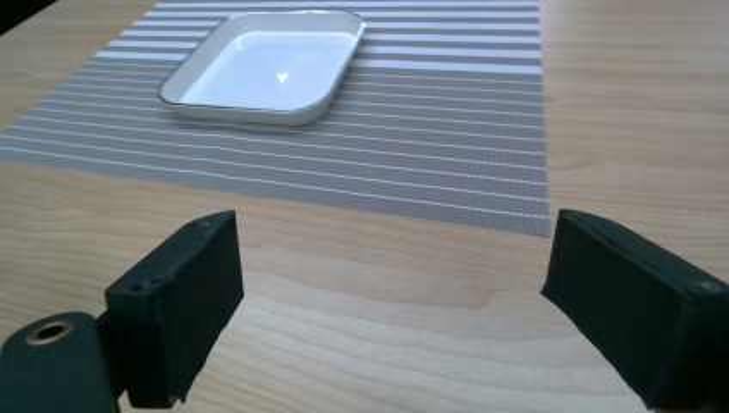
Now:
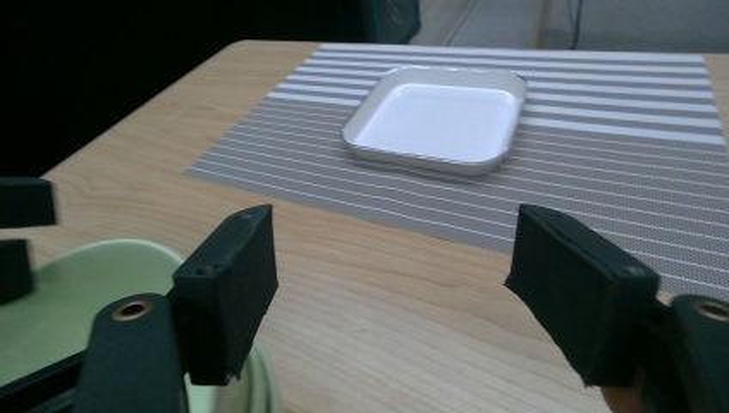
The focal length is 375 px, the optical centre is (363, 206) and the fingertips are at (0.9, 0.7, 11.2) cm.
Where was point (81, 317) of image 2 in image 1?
out of view
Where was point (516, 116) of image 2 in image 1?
[348, 58]
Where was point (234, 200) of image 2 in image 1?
[33, 178]
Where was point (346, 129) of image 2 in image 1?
[166, 87]
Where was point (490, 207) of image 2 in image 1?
[313, 157]
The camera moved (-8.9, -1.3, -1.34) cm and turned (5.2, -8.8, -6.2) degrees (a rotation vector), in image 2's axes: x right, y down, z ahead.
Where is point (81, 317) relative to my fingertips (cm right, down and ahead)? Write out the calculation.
Match in image 1: out of view, so can't triangulate
Depth by eye ≈ 15.4 cm
Right of the camera = (x − centre x) × depth ÷ focal length = (81 − 363) × 15.4 ÷ 375 = -11.6 cm
Down from the camera = (y − centre y) × depth ÷ focal length = (317 − 206) × 15.4 ÷ 375 = 4.6 cm
Offset = (right, down, depth) − fingertips = (-11.6, 4.6, 15.4) − (0.9, 0.7, 11.2) = (-12.5, 3.9, 4.2) cm
If I closed now, would that point be between the fingertips? no
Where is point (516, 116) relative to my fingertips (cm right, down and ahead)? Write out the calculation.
Match in image 1: (348, 58)
Lens distortion: small
Without the rotation = (348, 58) rotated by (-5.2, 8.8, 6.2) degrees = (419, 97)
Shift in x = 419 − 516 = -97 px
Pixels from centre = 419 − 363 = 56 px
Depth = (focal length × move right − pixels from centre × move ahead) ÷ shift = (375 × (-8.9) − 56 × (-1.34)) ÷ (-97) = (-3337.5 − (-75.04)) ÷ (-97) = -3262.46 ÷ (-97) = 33.6 cm
Right of the camera = (x − centre x) × depth ÷ focal length = (516 − 363) × 33.6 ÷ 375 = 13.7 cm
Down from the camera = (y − centre y) × depth ÷ focal length = (116 − 206) × 33.6 ÷ 375 = -8.1 cm
Offset = (right, down, depth) − fingertips = (13.7, -8.1, 33.6) − (0.9, 0.7, 11.2) = (12.8, -8.8, 22.4) cm
If I closed now, would that point be between the fingertips? no
